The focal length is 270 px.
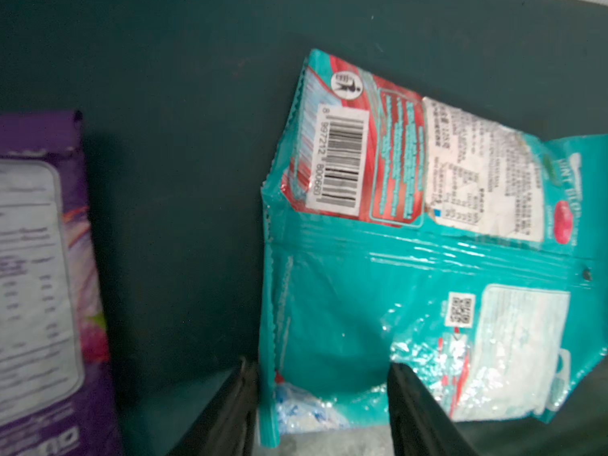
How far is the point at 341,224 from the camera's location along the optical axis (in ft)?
0.274

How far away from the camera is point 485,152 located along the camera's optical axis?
0.322ft

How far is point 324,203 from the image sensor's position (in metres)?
0.083

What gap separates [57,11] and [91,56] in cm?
1.6

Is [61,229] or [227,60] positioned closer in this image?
[61,229]

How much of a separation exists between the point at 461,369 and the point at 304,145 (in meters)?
0.092

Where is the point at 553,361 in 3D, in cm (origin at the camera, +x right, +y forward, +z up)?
(10.5, 10.6, -5.3)

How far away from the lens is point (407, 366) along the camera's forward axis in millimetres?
87

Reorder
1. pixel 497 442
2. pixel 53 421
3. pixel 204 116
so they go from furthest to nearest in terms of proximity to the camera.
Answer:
pixel 497 442 → pixel 204 116 → pixel 53 421

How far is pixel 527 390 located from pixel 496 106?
126 mm

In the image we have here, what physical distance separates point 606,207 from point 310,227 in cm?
13.3

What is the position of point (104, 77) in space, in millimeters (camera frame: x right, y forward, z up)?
(-68, 99, 49)

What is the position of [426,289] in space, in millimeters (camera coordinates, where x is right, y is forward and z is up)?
(42, 89, -20)

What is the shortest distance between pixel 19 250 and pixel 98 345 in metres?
0.032

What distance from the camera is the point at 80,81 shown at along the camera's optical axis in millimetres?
97

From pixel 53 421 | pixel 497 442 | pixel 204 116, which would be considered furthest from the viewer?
pixel 497 442

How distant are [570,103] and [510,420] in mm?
171

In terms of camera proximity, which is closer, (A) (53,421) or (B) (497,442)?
(A) (53,421)

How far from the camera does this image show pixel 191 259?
0.104 meters

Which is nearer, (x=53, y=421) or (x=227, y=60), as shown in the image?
(x=53, y=421)

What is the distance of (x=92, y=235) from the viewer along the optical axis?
9.8 cm

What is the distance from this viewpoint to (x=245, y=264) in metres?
0.108

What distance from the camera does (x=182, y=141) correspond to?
104 millimetres
